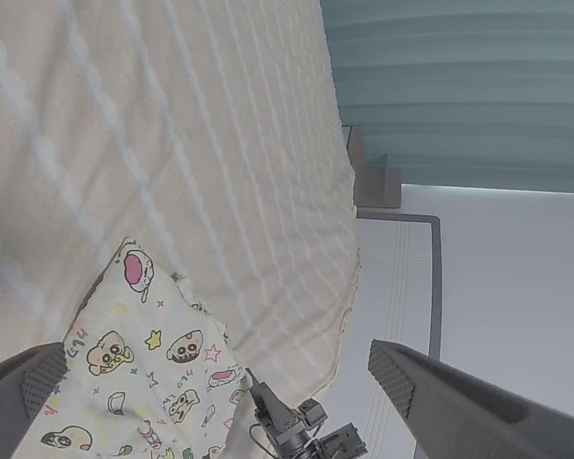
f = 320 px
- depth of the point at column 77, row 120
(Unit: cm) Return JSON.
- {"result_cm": 22.1}
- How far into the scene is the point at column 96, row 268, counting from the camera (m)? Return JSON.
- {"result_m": 0.259}
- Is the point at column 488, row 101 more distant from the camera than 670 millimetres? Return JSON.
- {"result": true}
